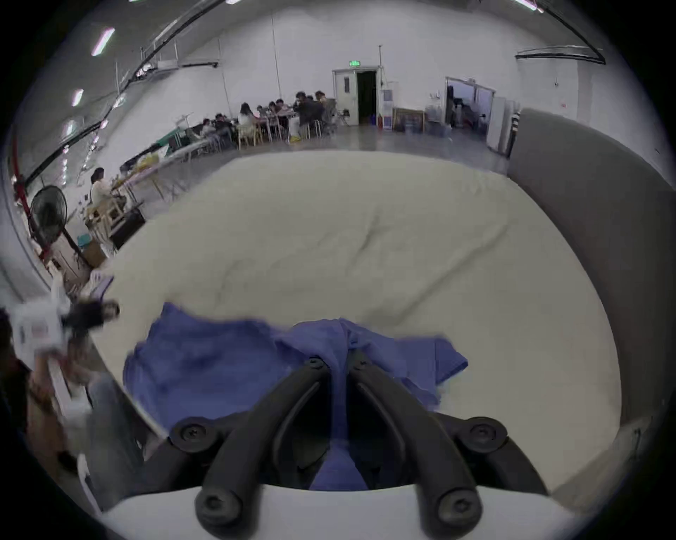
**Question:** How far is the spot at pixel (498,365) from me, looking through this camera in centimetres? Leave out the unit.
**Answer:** 24

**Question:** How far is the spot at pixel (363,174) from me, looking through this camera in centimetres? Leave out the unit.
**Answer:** 79

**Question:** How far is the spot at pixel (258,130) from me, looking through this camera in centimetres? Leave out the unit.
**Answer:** 425

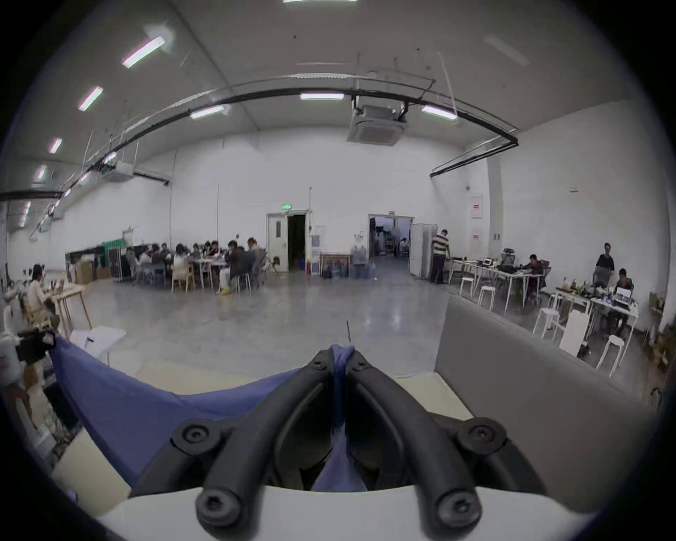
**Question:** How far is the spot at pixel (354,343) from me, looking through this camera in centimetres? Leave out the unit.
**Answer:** 243

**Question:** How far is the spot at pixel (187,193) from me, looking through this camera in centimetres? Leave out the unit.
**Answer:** 608

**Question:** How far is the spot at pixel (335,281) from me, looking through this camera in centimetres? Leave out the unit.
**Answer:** 594

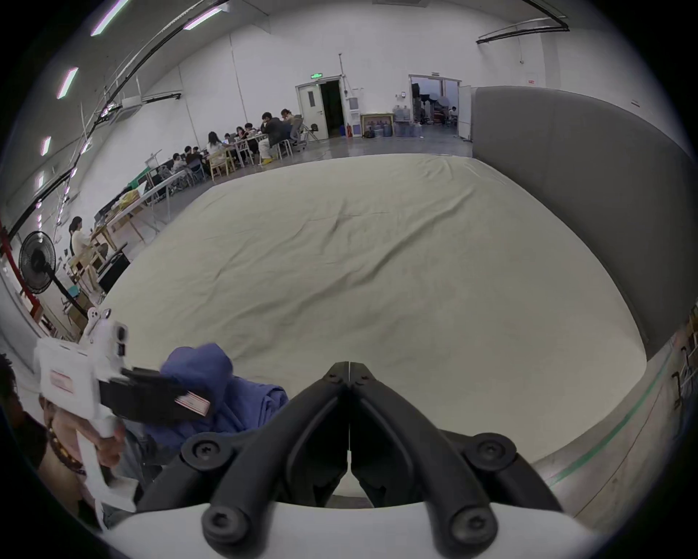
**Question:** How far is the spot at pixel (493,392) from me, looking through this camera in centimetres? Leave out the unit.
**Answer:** 21

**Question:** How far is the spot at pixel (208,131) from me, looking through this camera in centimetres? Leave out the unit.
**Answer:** 529

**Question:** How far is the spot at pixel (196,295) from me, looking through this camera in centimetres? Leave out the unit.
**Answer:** 43

